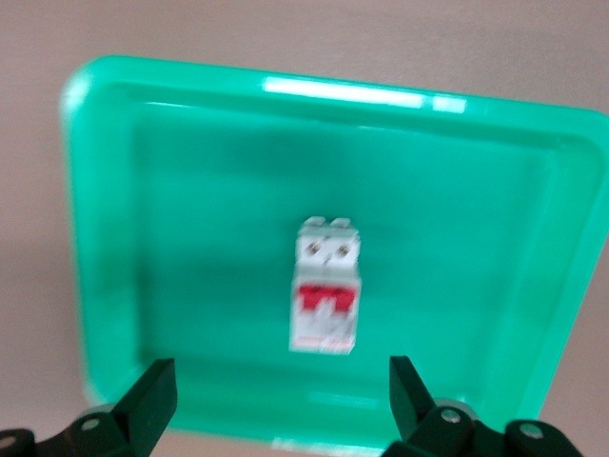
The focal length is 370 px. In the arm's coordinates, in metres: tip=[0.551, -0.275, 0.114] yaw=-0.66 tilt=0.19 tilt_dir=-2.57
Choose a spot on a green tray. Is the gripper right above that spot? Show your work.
Green tray: at (474, 197)
Where the gripper would land: (291, 315)
Offset right in the image ≈ 0.120 m
Offset up in the image ≈ 0.053 m
Image right, in the arm's axes = (cos(yaw), sin(yaw)) = (cos(-0.66), sin(-0.66)) = (0.790, -0.613)
Image up, in the arm's axes = (-sin(yaw), cos(yaw)) = (0.613, 0.790)
Move = offset right × image right + offset up × image up = 0.120 × (0.790, -0.613) + 0.053 × (0.613, 0.790) = (0.127, -0.032) m
New position = tip + move = (0.551, -0.275) + (0.127, -0.032) = (0.678, -0.307) m
Distance to move = √(0.127² + (-0.032)²) = 0.131 m
Lined up (within 0.02 m)? 0.131 ≥ 0.02, so no
